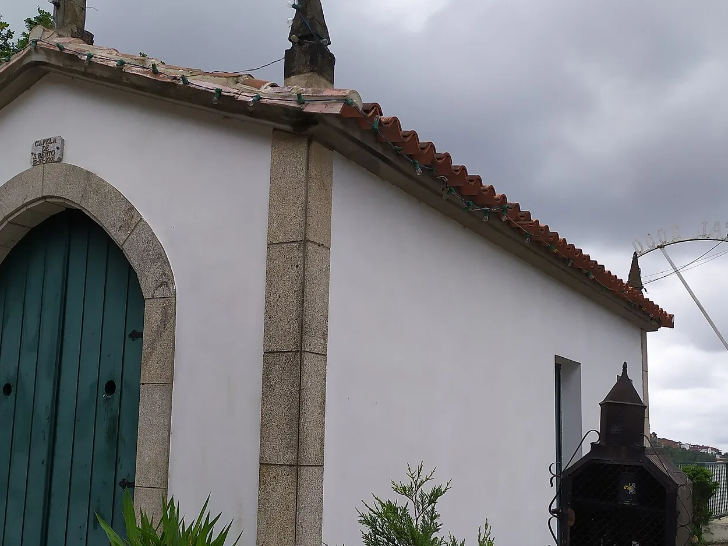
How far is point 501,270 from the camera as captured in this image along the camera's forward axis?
6.41m

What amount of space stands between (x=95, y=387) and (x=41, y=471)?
2.31ft

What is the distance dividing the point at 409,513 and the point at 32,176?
3.31m

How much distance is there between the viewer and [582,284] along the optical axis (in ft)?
26.2

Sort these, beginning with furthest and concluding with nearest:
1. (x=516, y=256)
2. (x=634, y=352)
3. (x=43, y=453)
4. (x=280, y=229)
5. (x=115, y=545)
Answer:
1. (x=634, y=352)
2. (x=516, y=256)
3. (x=43, y=453)
4. (x=280, y=229)
5. (x=115, y=545)

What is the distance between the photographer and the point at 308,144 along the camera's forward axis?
166 inches

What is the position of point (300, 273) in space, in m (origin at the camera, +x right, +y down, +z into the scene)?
(-0.33, 0.00, 4.06)

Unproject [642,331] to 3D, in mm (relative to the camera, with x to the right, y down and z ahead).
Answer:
(3552, 756, 10395)

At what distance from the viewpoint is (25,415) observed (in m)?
5.16

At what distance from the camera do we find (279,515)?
12.5ft

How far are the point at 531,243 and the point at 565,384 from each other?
1976 millimetres

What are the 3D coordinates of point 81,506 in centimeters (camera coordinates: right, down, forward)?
(-177, 146, 479)

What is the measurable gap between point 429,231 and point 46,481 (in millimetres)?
3005

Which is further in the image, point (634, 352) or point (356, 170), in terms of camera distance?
point (634, 352)

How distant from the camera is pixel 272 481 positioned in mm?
3877

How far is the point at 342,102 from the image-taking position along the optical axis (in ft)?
13.4

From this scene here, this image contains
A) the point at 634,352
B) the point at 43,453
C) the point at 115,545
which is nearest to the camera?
the point at 115,545

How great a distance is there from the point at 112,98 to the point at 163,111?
48cm

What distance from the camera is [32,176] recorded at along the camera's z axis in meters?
5.24

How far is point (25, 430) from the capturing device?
514cm

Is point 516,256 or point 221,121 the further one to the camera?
point 516,256

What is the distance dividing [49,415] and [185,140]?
2.03m

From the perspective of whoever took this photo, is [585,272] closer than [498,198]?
No
